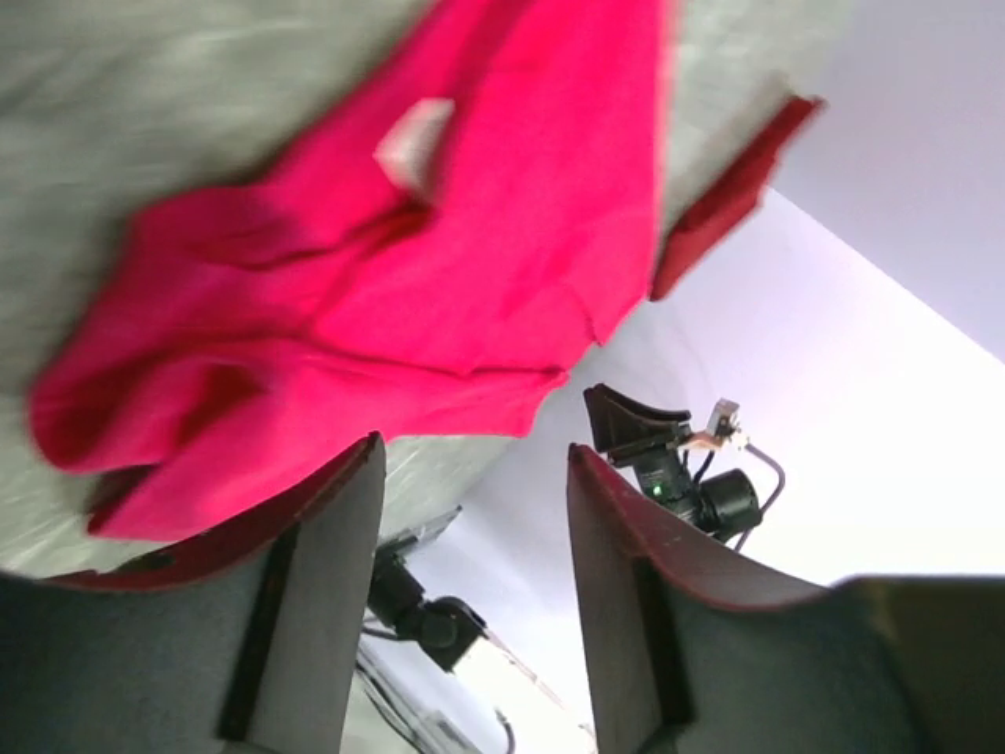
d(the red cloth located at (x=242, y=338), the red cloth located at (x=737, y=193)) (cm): 56.8
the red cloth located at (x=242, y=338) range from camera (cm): 19.1
